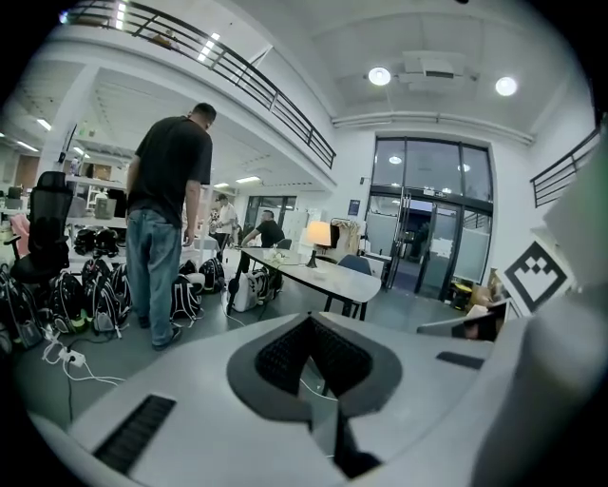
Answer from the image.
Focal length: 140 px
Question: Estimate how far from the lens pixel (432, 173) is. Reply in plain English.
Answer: Around 2.91 meters.

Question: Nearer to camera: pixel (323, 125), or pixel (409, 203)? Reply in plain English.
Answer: Pixel (409, 203) sits closer.

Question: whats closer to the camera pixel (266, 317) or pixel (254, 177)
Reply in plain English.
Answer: The closer one is pixel (266, 317).

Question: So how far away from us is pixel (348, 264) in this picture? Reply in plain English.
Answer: I'd say 1.69 meters.

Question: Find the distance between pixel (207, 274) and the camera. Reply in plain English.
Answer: Maybe 1.52 meters.

